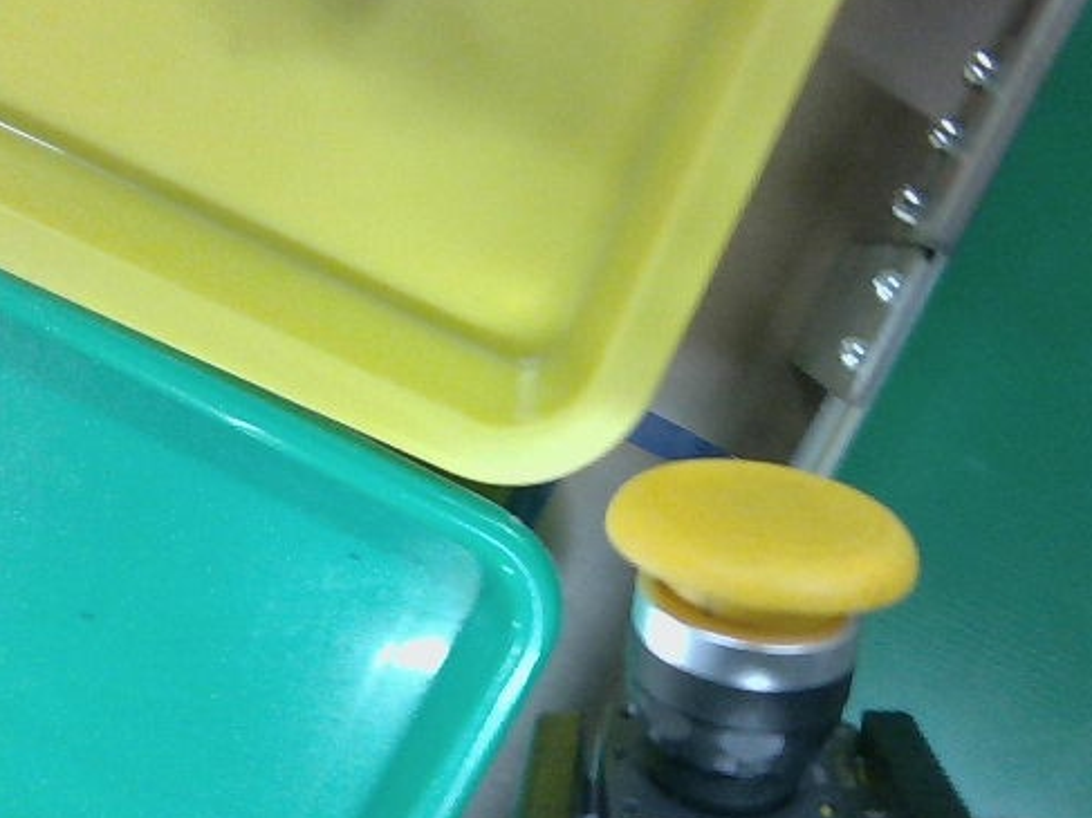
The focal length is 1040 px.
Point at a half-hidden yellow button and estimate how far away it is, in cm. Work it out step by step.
Pixel: (759, 543)
Opposite edges: (605, 527), (918, 556)
Size in pixels = sqrt((918 - 605)^2 + (556 - 527)^2) = 314 px
True size ≈ 4.0 cm
Depth = focal length * true size / size in pixels = 1040 * 4.0 / 314 = 13.2 cm
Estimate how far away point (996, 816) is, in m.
0.224
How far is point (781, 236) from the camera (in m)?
0.266
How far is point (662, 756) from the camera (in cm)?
13.0
